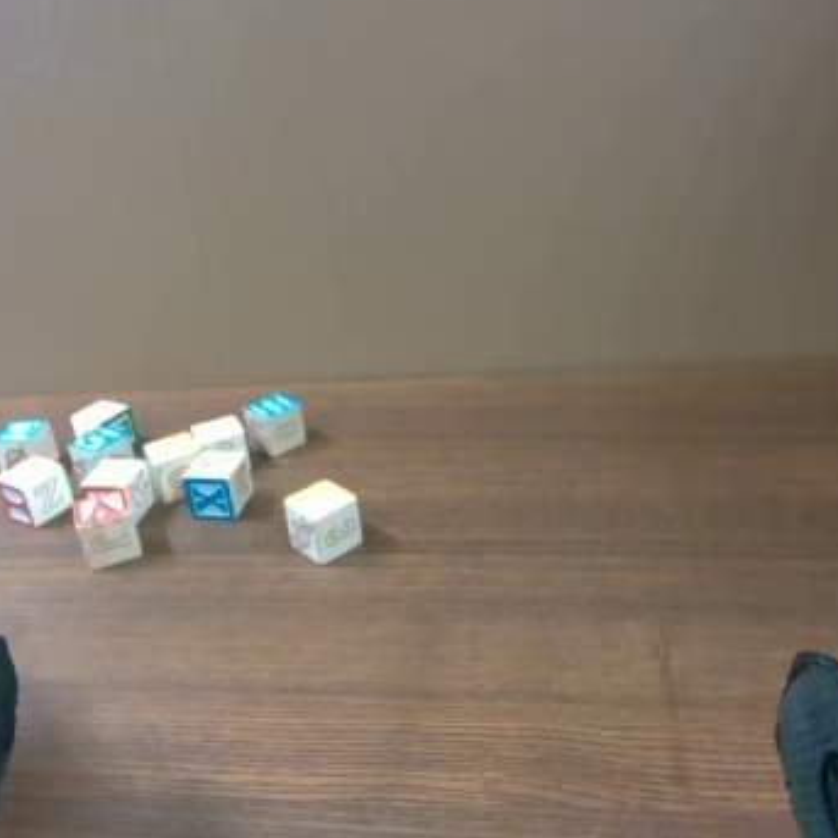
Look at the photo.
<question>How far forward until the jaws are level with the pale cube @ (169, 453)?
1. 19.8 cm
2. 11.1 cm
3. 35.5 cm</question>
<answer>3</answer>
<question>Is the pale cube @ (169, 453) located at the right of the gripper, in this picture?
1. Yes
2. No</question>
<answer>2</answer>
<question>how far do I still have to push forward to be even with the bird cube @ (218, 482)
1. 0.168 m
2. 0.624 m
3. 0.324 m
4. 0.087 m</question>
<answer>3</answer>
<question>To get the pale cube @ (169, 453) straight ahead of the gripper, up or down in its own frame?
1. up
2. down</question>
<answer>2</answer>
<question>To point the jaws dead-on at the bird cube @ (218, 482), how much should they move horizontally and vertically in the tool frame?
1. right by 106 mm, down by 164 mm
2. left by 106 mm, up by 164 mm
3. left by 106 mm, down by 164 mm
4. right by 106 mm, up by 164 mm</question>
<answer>3</answer>
